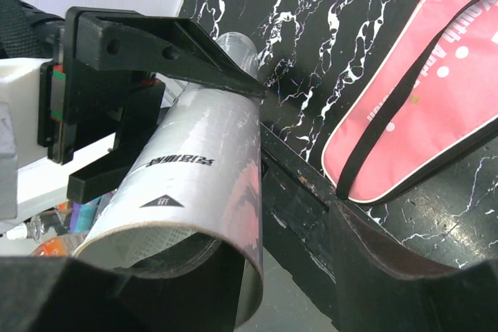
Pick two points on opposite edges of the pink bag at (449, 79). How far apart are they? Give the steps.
Physical size ≈ 15.4 cm
Opposite edges: (410, 18), (488, 140)
Apparent size = √((488 − 410)² + (140 − 18)²) = 145 px
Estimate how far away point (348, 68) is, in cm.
38.4
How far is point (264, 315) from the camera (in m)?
0.48
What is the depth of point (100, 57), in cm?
14.2
